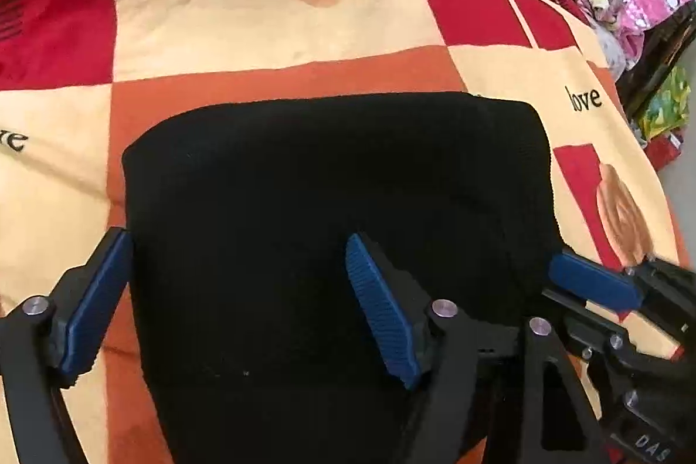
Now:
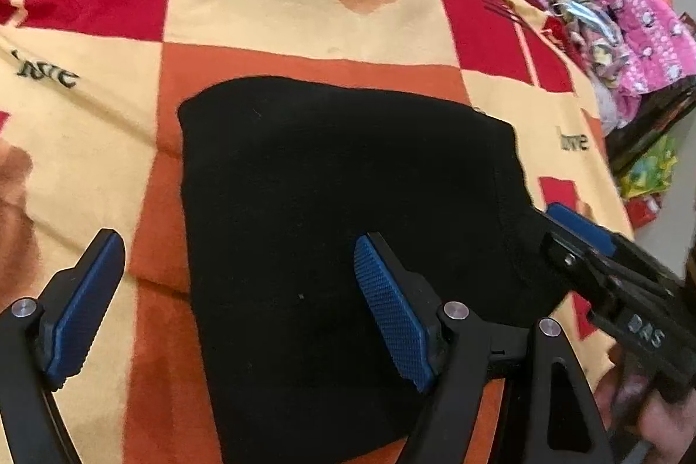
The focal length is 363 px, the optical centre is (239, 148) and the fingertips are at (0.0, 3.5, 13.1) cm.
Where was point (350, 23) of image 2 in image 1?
[313, 20]
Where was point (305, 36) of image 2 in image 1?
[265, 45]
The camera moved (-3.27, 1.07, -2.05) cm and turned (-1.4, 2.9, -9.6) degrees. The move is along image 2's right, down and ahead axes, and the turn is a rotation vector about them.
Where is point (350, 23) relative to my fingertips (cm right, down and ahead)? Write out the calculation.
In image 1: (313, 20)
Lens distortion: too large to triangulate
Estimated depth: about 27.2 cm
Right of the camera: about 9.0 cm
Down from the camera: about -10.1 cm
Offset = (right, down, depth) - fingertips = (9.0, -10.1, 27.2) - (0.0, 3.5, 13.1) = (9.0, -13.6, 14.1) cm
Between the fingers? no
